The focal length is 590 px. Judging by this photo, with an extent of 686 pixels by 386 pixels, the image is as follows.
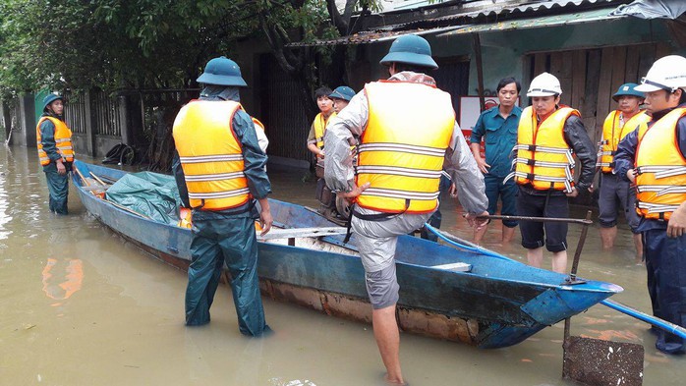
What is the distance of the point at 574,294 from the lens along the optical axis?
3133 millimetres

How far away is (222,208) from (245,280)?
1.77ft

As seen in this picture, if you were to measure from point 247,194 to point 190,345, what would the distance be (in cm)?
117

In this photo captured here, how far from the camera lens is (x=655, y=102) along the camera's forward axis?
3.61 m

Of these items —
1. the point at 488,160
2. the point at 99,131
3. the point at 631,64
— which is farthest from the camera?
the point at 99,131

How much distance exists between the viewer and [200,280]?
4285 millimetres

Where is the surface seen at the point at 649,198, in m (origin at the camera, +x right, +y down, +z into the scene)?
(1.90, 0.04, 3.67)

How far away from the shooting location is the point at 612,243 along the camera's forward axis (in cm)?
644

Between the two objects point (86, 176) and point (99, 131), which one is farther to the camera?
point (99, 131)

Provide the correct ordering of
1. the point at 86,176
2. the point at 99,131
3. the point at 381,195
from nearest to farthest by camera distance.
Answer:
the point at 381,195
the point at 86,176
the point at 99,131

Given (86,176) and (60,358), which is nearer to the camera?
(60,358)

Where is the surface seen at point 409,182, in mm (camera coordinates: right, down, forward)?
(366, -60, 3248)

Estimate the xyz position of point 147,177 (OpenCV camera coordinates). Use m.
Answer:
(-2.68, -0.22, 8.10)

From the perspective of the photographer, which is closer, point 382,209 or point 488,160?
point 382,209

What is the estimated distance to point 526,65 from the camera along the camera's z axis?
8.76m

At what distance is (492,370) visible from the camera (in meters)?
3.71

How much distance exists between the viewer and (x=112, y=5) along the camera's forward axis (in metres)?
9.12

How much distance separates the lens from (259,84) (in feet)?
47.3

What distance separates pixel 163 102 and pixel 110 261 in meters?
8.32

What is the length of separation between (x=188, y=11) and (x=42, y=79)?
5.64m

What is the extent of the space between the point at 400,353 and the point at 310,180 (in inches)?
319

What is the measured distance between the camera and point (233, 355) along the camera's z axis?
4.07 meters

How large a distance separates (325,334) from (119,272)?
2733 mm
